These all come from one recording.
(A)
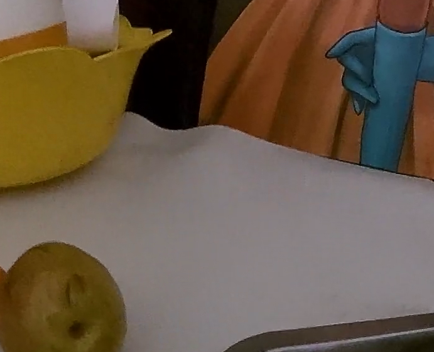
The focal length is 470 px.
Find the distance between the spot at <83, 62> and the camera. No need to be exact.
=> 26 centimetres.
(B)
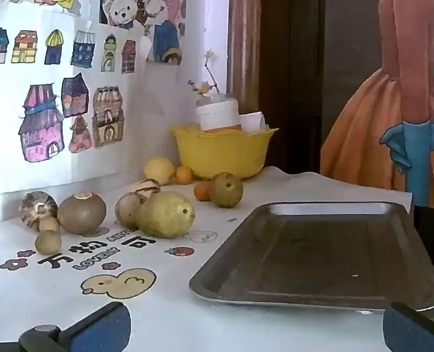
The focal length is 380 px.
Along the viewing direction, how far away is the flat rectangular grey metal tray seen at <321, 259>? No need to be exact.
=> 38 centimetres.
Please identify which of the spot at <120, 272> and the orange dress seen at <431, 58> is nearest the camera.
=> The spot at <120, 272> sits closer.
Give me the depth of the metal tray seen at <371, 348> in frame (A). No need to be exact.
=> 18 centimetres or so.
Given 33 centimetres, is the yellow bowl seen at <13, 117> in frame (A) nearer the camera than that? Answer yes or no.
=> Yes
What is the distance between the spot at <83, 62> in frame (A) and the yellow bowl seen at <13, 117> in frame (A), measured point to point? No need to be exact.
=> I get 5 centimetres.
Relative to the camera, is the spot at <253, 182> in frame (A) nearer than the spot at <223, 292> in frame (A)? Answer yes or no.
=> No
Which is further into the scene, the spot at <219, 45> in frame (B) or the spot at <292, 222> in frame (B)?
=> That would be the spot at <219, 45> in frame (B).
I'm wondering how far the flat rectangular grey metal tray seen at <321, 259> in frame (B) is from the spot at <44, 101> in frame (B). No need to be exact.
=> ~44 centimetres
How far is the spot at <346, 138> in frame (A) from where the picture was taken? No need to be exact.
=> Approximately 67 centimetres.
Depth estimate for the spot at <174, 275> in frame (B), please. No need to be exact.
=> Estimated at 35 centimetres.
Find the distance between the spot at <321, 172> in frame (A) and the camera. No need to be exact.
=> The camera is 39 centimetres from the spot at <321, 172> in frame (A).
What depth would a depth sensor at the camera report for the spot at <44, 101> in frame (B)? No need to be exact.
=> About 53 centimetres from the camera.
